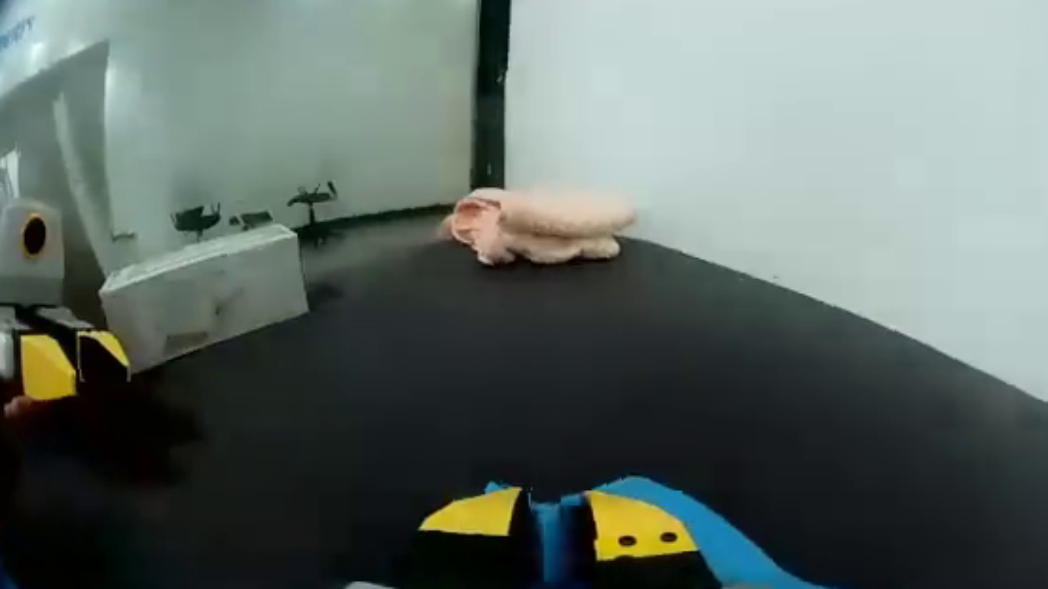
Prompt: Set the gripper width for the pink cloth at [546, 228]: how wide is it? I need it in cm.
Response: My estimate is 7.3 centimetres.

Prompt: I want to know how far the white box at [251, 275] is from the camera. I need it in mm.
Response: About 240 millimetres from the camera.

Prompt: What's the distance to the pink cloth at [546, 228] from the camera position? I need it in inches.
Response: Close to 15.6 inches.

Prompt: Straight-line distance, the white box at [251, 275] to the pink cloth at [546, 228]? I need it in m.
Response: I'd say 0.278 metres.

